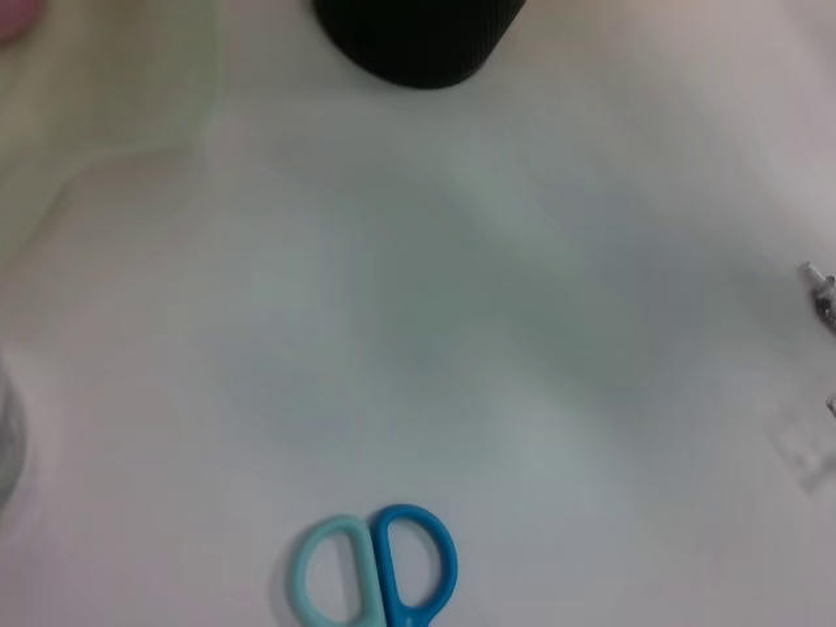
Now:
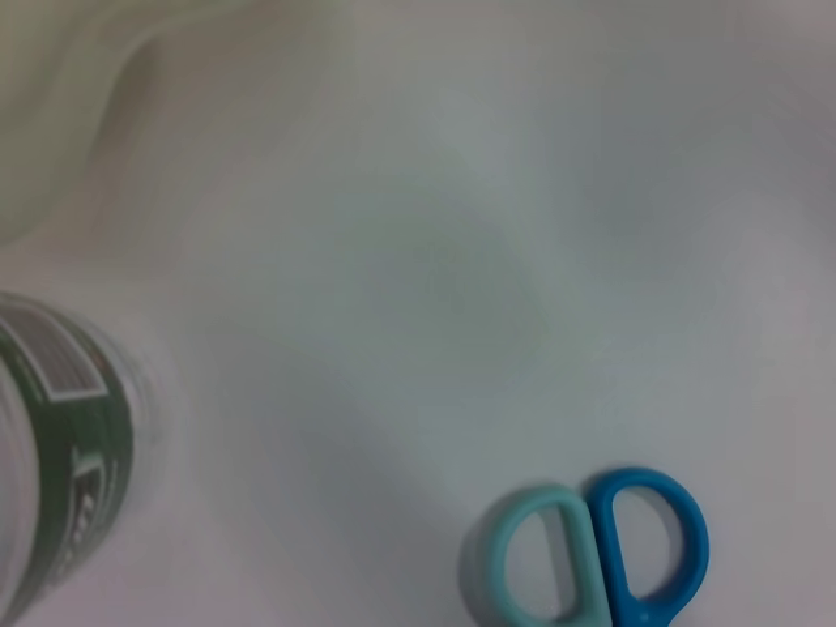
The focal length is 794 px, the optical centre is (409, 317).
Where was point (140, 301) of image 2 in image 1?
[29, 362]
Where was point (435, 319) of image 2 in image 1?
[262, 390]
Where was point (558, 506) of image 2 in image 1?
[346, 531]
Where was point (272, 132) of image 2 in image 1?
[147, 250]
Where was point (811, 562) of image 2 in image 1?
[533, 584]
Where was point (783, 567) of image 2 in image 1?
[513, 587]
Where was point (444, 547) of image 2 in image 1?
[259, 565]
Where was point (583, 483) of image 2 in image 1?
[367, 515]
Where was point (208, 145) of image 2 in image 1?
[97, 255]
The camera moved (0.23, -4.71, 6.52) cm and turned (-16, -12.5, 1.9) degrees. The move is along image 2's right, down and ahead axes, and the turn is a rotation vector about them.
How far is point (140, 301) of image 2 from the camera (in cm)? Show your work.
Same point in image 1: (29, 362)
Lens distortion: small
Corrected for the turn = (29, 362) rotated by (16, 12.5, -1.9) degrees = (218, 151)
Shift in y = 151 - 301 = -150 px
Pixels from centre = 151 - 317 = -166 px
Depth = (focal length * move down - pixels from centre * move ahead) / shift = (794 * (-4.71) - (-166) * 6.52) / (-150) = (-3739.74 - (-1082.32)) / (-150) = -2657.42 / (-150) = 17.7 cm
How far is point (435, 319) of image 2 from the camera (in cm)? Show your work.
Same point in image 1: (262, 390)
Lens distortion: small
Corrected for the turn = (262, 390) rotated by (16, 12.5, -1.9) degrees = (436, 168)
Shift in y = 168 - 319 = -151 px
Pixels from centre = 168 - 317 = -149 px
Depth = (focal length * move down - pixels from centre * move ahead) / shift = (794 * (-4.71) - (-149) * 6.52) / (-151) = (-3739.74 - (-971.48)) / (-151) = -2768.26 / (-151) = 18.3 cm
